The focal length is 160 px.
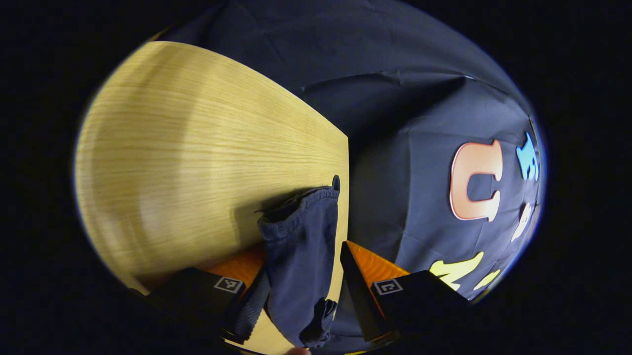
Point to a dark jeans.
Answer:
(301, 246)

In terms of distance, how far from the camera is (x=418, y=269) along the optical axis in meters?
0.39

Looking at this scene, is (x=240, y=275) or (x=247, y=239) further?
(x=247, y=239)

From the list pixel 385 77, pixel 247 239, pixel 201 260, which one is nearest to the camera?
pixel 201 260

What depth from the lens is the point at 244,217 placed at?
106mm

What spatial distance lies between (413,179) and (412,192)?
45mm

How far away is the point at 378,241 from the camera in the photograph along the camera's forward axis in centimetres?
45.0

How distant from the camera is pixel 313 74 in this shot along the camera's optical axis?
39.7cm

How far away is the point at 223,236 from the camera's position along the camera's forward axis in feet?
0.29

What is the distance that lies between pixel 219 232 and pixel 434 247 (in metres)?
0.58

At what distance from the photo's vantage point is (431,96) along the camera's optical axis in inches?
12.97

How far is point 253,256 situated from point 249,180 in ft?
0.21

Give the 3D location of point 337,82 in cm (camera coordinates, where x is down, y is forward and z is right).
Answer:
(-36.9, 42.3, 7.3)

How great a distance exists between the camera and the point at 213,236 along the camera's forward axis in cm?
8.0

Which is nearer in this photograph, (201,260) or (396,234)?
(201,260)

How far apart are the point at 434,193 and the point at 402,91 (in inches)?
14.89

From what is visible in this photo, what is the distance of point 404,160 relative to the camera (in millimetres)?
408

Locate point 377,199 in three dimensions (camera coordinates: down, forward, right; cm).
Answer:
(6.4, 44.8, 18.6)
